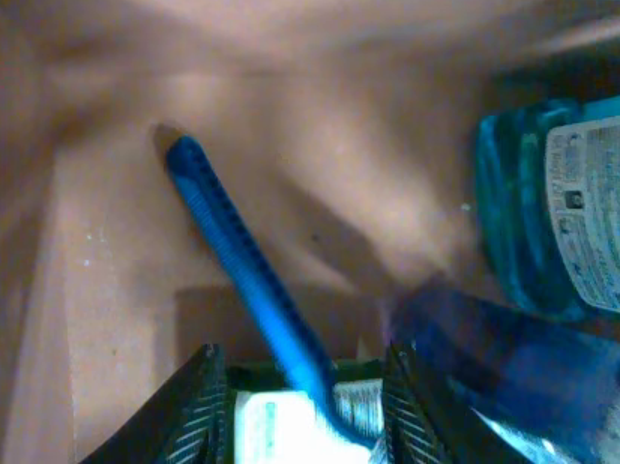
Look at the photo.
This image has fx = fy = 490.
[request] How should I move, left or right, to get my gripper in line with the blue toothbrush?
[reply] I'm going with left.
[request] Looking down the gripper's axis, how far ahead of the tips is the blue toothbrush, in cm?
[reply] Still 7.2 cm.
